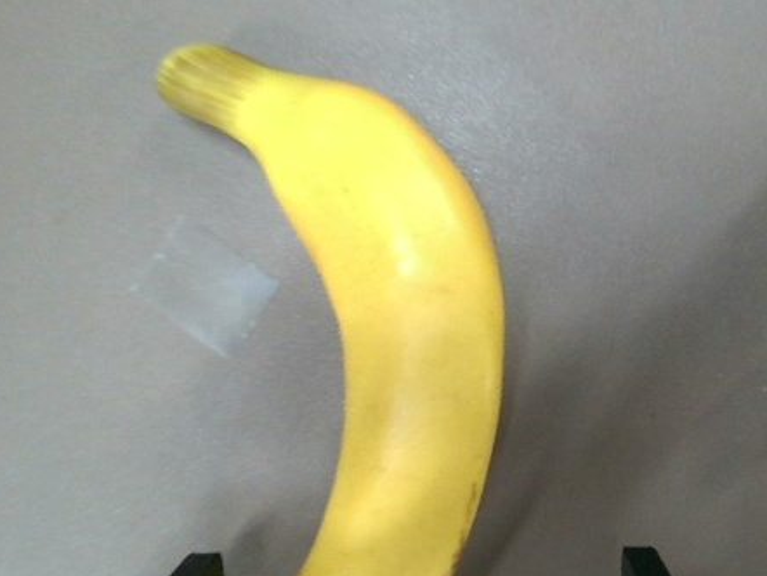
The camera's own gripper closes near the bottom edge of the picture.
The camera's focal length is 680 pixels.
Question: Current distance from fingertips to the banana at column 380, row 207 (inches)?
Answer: 3.5 inches.

